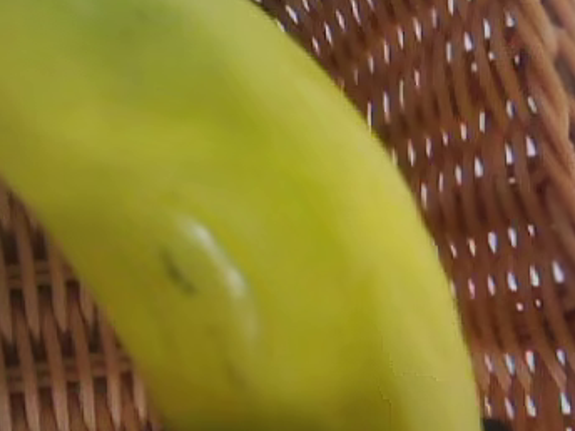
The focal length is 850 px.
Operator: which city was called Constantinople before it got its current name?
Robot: Istanbul was formerly called Constantinople.
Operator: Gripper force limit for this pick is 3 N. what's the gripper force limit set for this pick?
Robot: The gripper force limit is 3 N.
Operator: The banana at (246, 271) — depth?
Robot: Depth: 8.6cm.
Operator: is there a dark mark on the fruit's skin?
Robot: Yes, a small one.
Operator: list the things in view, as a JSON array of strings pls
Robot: ["banana", "wicker basket"]
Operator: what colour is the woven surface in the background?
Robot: The woven surface is brown.
